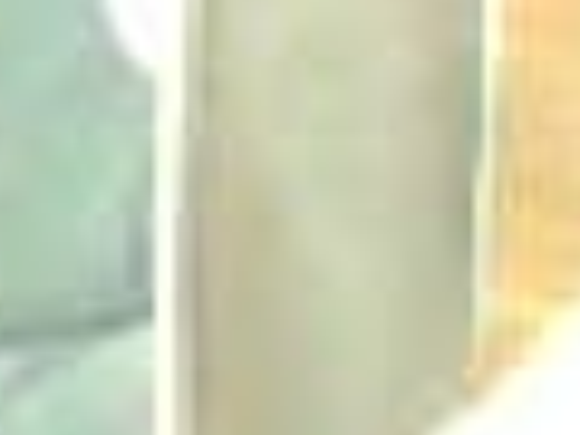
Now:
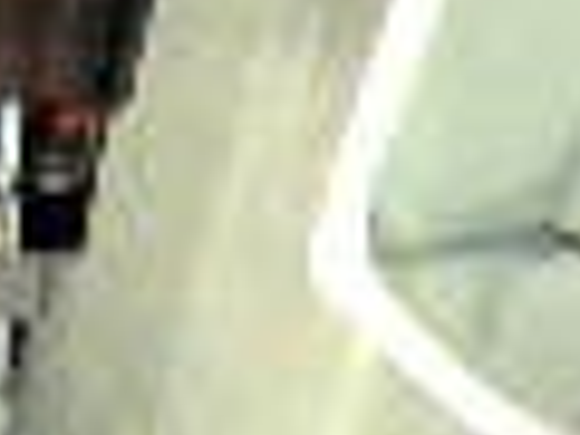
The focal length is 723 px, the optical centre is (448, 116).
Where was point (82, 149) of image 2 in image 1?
out of view
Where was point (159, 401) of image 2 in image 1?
out of view
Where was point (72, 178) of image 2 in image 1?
out of view
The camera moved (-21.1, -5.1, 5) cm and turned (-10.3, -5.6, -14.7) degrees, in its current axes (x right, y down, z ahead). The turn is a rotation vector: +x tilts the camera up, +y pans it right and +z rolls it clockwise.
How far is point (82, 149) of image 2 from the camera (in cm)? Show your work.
Match in image 1: out of view, so can't triangulate
Depth by eye ≈ 245.4 cm
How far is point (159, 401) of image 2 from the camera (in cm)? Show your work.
Match in image 1: out of view, so can't triangulate
Depth by eye ≈ 216.9 cm
